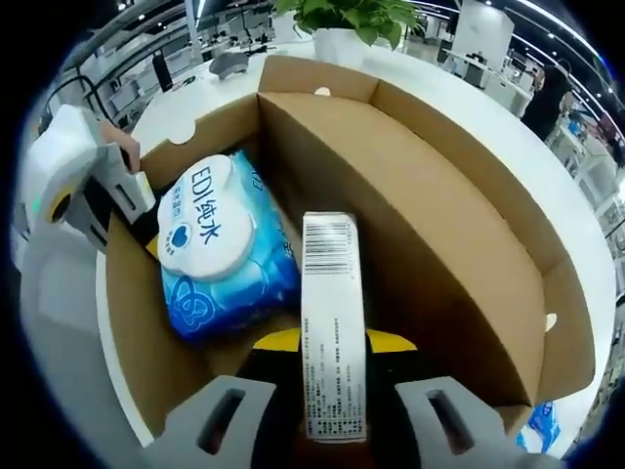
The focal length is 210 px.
1. Say the depth of the shoe box at (438,226). Measure in m.
That's 0.083 m.
2. Using depth, how far is the narrow carton at (332,332) from the shoe box at (438,226) (m)?
0.066 m or so.
3. What's the 3D distance the point at (434,105) to the point at (361,239) (m)?
Best guess: 0.404 m.
4. Identify whichever of the point at (397,314) and the point at (491,286) lies farther from the camera.
The point at (397,314), I'd say.
5. Compute the depth of the narrow carton at (332,332) in camera coordinates. Measure in m.
About 0.083 m.
6. At what distance from the camera does the point at (166,167) appear (m)?
The camera is 0.131 m from the point at (166,167).
7. Please report the distance between the lens and the point at (361,239). Measure in m.
The depth is 0.112 m.
8. the camera and the point at (434,105) more than 0.19 m apart?
Yes
